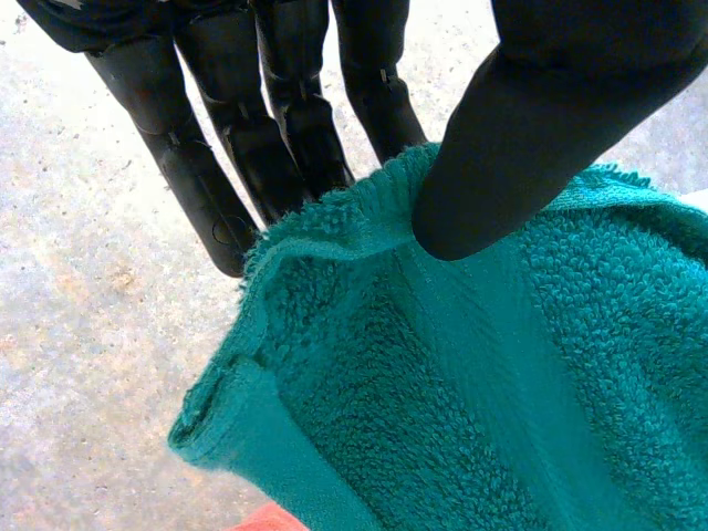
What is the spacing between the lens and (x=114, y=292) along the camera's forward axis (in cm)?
56.0

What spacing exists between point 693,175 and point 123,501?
1.23m

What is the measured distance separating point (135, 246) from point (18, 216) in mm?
138

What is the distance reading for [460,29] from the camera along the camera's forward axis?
2.651 ft

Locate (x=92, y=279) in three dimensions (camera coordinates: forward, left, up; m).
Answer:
(0.553, 0.337, -0.013)

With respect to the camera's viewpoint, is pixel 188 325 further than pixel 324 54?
No

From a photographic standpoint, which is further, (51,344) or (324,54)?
(324,54)

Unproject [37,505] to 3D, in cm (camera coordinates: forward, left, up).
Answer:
(50.3, 37.1, -27.5)

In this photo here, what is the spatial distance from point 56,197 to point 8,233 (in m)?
0.07

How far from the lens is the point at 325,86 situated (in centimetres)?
70.1

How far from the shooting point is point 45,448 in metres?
0.51

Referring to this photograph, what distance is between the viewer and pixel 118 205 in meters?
0.58

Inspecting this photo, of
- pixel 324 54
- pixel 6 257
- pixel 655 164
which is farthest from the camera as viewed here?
pixel 655 164

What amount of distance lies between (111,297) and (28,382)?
0.435 ft

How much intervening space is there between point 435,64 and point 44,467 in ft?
2.74

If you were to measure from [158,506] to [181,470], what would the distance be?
4.7cm

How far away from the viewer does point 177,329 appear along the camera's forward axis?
1.895 ft

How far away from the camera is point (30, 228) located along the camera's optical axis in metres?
0.54

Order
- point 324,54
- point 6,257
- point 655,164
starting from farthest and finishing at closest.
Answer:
point 655,164 > point 324,54 > point 6,257

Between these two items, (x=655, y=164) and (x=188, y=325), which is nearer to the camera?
(x=188, y=325)

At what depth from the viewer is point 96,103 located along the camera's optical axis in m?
0.58

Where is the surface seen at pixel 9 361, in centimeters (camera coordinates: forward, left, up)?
(51.3, 41.2, -11.0)

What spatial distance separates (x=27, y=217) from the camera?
0.54 m
